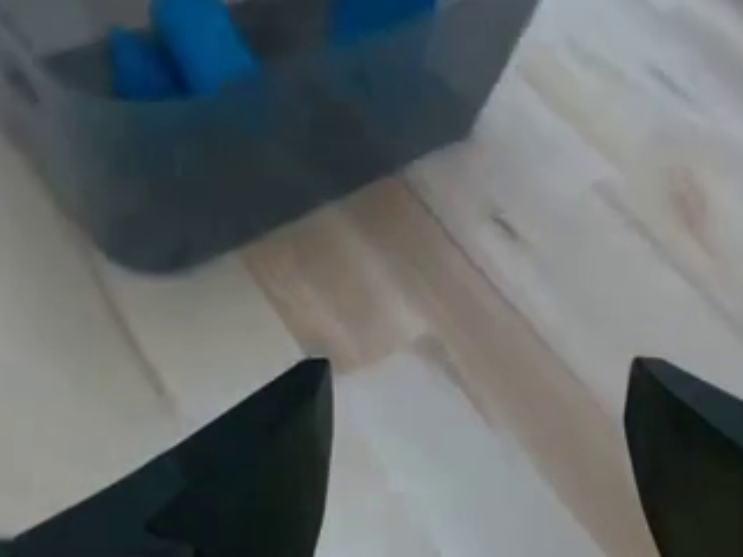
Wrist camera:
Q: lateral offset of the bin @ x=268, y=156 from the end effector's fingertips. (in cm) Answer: 6.0 centimeters to the left, roughly.
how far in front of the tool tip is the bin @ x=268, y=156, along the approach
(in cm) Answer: 15.2 centimeters from the fingertips.
